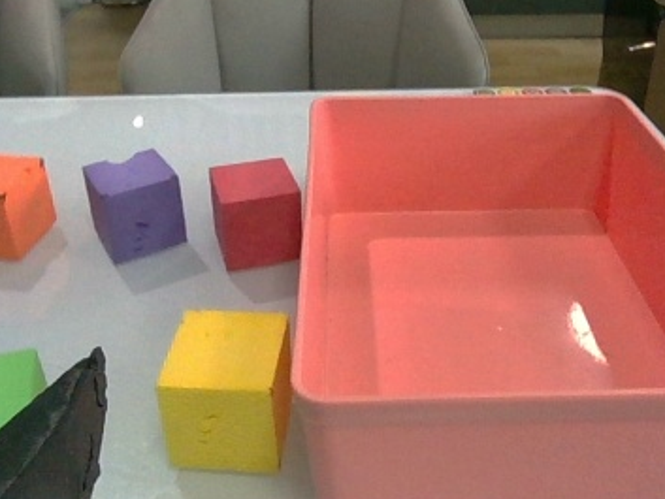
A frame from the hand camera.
Please compute the straight-line distance between point 110,388 and point 38,230. I need it in inches. 7.7
What is the range offset of point 507,219 behind point 64,332, in inches? 4.1
Would point 110,388 be farther from the viewpoint than point 38,230? Return a boolean. False
What's the 3D distance point 330,411 to point 232,341, in inches? 4.3
Quick one: depth of point 232,341, in inches? 16.0
closer one? point 330,411 / point 462,140 point 330,411
Estimate how far point 462,140 lies from point 507,219 in the physical scene. I need it in inches. 3.1
